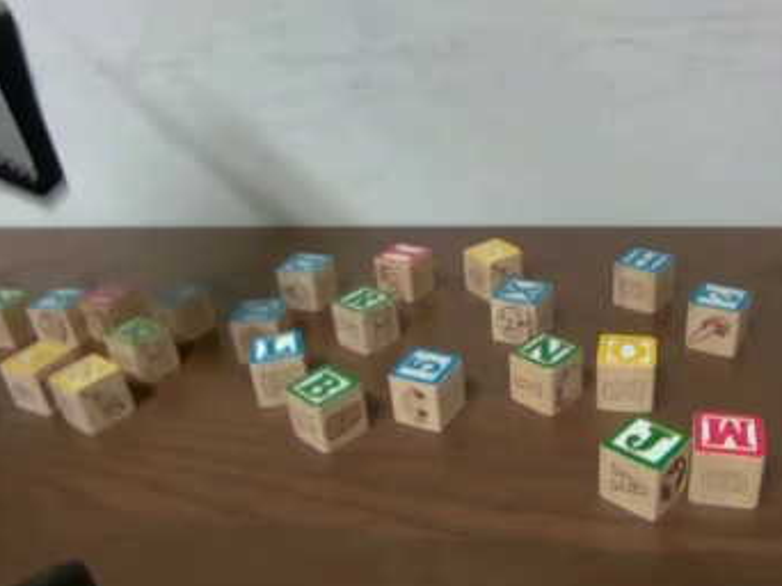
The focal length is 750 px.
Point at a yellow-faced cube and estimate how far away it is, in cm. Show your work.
Pixel: (629, 351)
Endpoints: (597, 373), (655, 373)
Size in pixels = 655 - 597 = 58 px
Actual size ≈ 2.9 cm
Distance = focal length · actual size / size in pixels = 750 · 2.9 / 58 = 37.5 cm
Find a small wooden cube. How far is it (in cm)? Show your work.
Pixel: (643, 449)
Endpoints: (602, 445), (684, 486)
Size in pixels = √((684 - 602)² + (486 - 445)²) = 92 px
Actual size ≈ 4.1 cm
Distance = focal length · actual size / size in pixels = 750 · 4.1 / 92 = 33.4 cm
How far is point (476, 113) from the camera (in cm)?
58.5
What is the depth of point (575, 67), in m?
0.55
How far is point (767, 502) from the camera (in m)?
0.33
